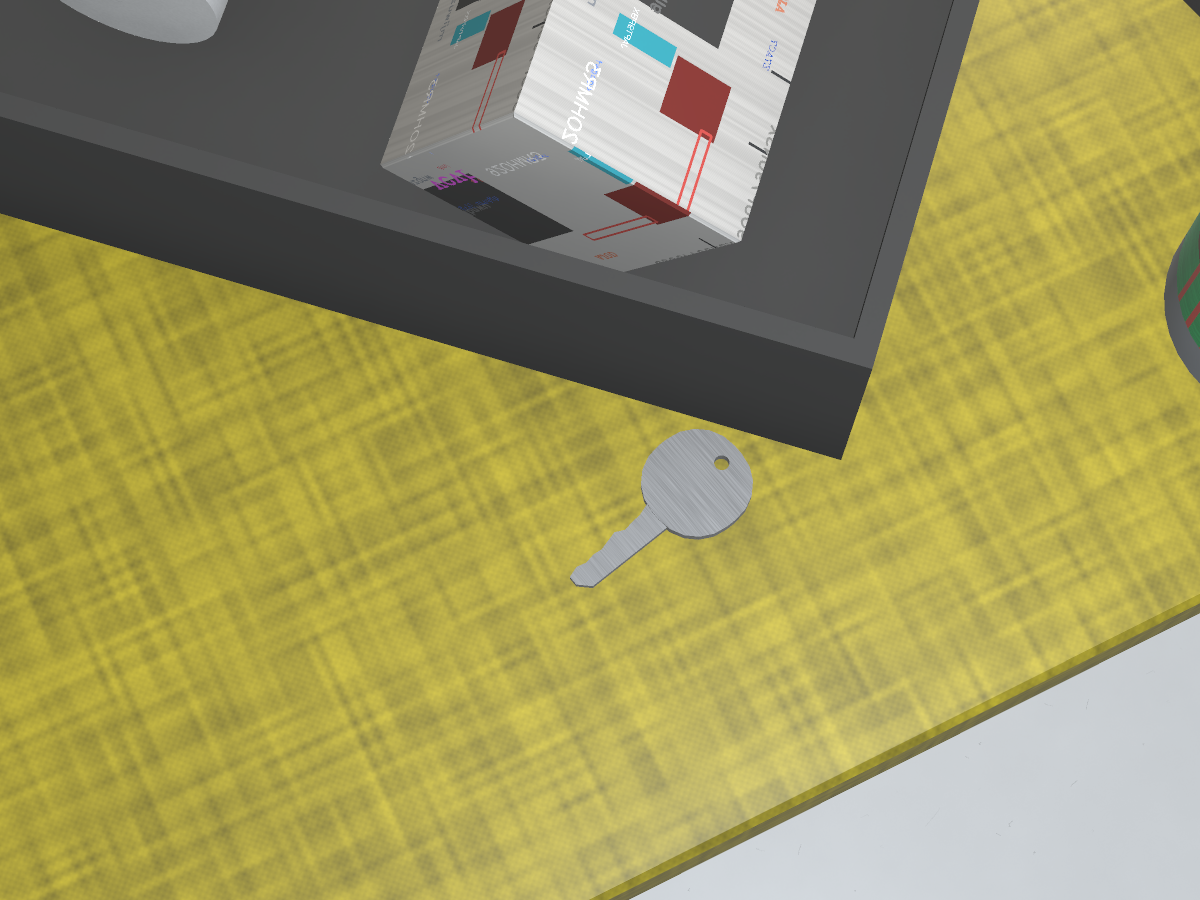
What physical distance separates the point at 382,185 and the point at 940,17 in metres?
0.160

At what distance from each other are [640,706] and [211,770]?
0.358ft

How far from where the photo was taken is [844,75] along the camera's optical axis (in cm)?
64.7

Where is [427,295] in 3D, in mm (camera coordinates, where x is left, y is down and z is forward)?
(43, -39, 595)

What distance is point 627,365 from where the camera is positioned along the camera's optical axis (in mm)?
599

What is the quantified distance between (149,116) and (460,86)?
0.112 m

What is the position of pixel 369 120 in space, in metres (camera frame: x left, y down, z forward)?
(0.063, -0.089, 0.643)

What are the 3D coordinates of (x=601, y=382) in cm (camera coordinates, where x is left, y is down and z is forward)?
(0.0, -1.8, 61.8)

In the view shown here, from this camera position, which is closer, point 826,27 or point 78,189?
point 78,189

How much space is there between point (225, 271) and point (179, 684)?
4.32 inches

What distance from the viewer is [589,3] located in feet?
1.822

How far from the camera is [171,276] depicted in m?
0.634

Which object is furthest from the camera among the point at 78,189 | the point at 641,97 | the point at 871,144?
the point at 871,144

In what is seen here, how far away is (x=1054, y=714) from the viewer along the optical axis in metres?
1.301

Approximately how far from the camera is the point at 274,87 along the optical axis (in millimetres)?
646

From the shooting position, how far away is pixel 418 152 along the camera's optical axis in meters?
0.582

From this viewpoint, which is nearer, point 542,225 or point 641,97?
point 641,97

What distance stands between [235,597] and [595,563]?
3.66 inches

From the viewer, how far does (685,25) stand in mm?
570

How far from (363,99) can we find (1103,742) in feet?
2.552

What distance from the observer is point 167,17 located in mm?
632

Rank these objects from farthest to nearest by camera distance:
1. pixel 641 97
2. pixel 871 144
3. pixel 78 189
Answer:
pixel 871 144, pixel 78 189, pixel 641 97
